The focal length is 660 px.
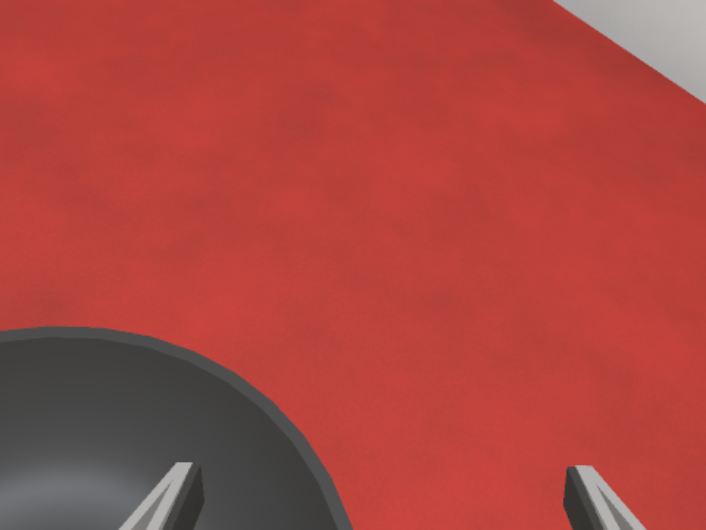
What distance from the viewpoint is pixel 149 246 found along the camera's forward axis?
0.681 ft

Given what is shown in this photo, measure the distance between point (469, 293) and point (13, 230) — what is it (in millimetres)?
144

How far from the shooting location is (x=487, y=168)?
0.262m

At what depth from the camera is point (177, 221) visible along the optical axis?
0.216 m

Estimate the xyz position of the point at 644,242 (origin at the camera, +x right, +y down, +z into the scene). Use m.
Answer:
(0.112, -0.009, 0.251)

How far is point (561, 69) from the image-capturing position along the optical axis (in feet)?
1.056

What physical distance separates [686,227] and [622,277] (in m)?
0.048

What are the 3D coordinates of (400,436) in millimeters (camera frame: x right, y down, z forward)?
(13, 47, 181)

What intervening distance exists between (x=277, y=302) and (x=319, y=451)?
0.162 feet

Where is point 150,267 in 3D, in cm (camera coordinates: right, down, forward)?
(-6.2, 0.1, 20.3)

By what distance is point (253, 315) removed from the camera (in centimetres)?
19.8

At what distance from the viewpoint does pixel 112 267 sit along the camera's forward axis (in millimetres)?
200

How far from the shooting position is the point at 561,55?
33.1 cm

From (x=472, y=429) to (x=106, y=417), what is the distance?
0.319 ft

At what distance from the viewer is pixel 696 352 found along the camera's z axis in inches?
8.63

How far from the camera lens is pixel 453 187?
0.251 metres
